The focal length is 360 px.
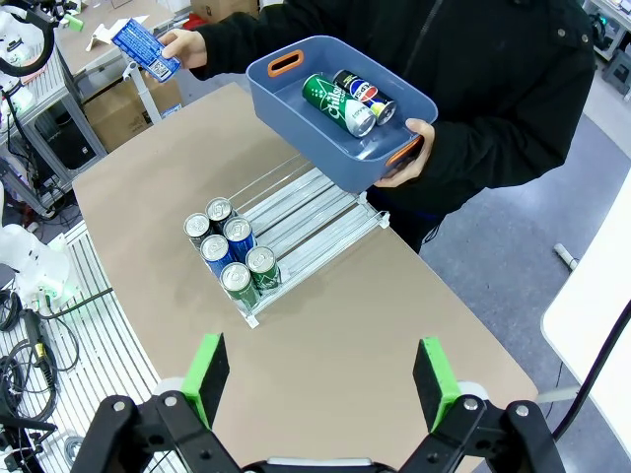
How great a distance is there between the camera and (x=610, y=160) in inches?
81.42

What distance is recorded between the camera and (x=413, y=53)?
1.876 feet

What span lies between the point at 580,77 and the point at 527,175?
22.0 centimetres

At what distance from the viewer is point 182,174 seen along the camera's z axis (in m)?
0.86

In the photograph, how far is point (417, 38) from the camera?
55.3 cm

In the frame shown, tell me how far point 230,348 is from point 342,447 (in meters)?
0.29

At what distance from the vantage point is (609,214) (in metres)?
0.82

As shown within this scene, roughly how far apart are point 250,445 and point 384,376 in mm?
289

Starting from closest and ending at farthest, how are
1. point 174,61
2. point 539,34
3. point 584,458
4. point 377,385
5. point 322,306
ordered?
point 539,34 < point 174,61 < point 377,385 < point 322,306 < point 584,458

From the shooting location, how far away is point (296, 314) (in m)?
0.70

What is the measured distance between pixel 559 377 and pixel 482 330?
50.70 inches

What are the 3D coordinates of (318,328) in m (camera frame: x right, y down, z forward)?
(0.009, 0.167, 0.693)

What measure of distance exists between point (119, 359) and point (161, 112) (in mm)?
1679

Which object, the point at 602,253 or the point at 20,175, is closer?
the point at 602,253

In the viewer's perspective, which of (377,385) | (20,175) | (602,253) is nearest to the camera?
(377,385)

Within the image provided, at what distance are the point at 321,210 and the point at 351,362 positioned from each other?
0.34m

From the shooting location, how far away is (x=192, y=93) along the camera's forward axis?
2.25 m

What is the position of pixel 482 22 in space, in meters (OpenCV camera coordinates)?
(0.281, -0.371, 0.463)

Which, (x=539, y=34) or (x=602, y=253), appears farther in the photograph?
(x=602, y=253)

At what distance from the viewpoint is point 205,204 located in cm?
82.5

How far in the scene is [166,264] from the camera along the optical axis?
75.7 cm

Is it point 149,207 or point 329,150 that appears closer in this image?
point 329,150

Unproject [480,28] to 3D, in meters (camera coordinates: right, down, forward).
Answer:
(0.279, -0.363, 0.472)
